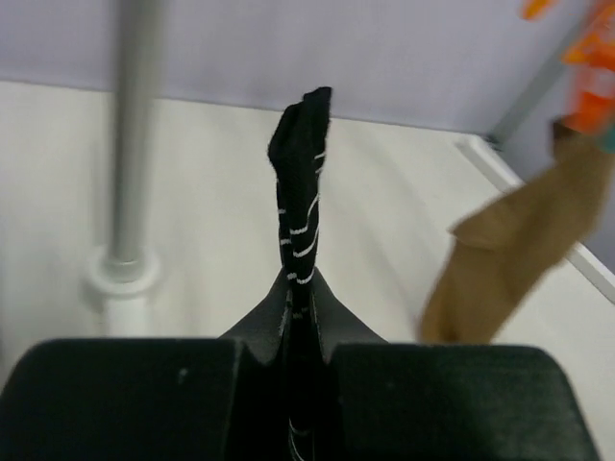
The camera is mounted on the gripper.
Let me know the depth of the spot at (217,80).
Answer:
546 millimeters
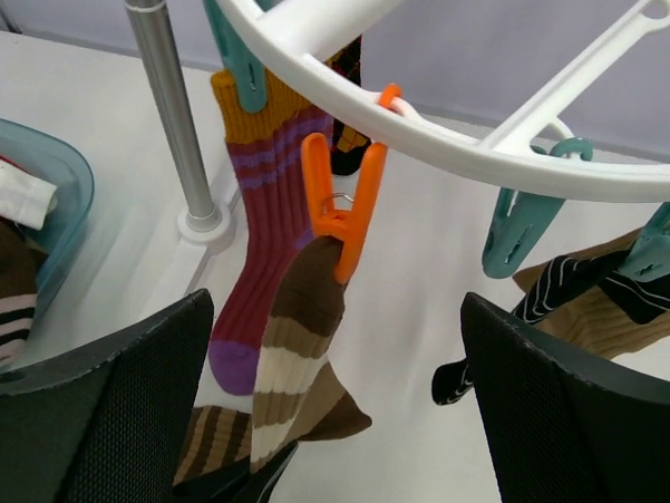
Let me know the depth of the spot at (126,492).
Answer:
91 millimeters
